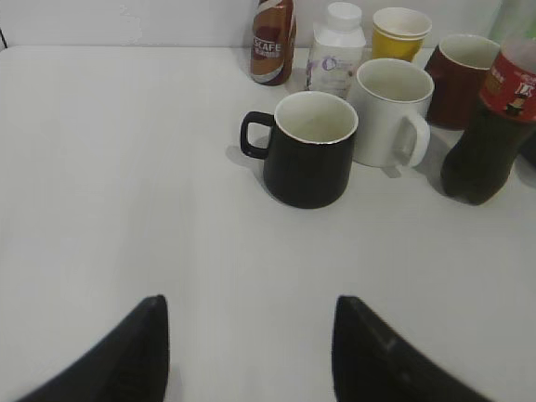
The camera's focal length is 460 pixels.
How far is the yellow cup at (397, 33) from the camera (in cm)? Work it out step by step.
Actual size ≈ 6.2 cm
Endpoints: (372, 32), (425, 36)
Size in the image = √((425 − 372)² + (36 − 32)²) = 53 px
Depth = focal length × actual size ÷ size in the image = 460 × 6.2 ÷ 53 = 53.8 cm
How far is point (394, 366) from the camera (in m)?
0.083
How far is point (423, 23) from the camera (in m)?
0.574
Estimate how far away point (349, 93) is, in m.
0.495
